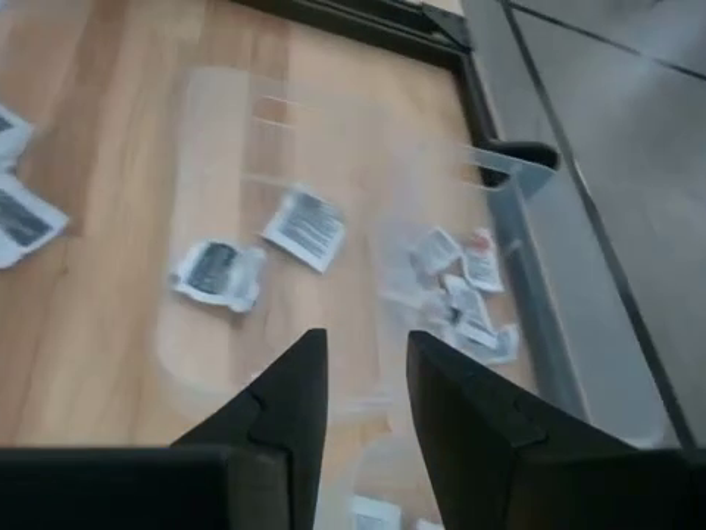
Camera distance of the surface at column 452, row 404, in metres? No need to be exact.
0.08 m
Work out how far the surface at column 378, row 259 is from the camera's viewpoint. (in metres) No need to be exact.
0.36 m
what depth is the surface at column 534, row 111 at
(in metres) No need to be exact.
2.38 m
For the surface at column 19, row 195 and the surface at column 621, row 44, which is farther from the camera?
The surface at column 621, row 44
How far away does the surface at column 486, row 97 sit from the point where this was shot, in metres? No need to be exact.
0.51 m
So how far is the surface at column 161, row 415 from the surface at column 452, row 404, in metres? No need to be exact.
0.21 m
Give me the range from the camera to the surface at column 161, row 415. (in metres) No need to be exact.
0.25 m
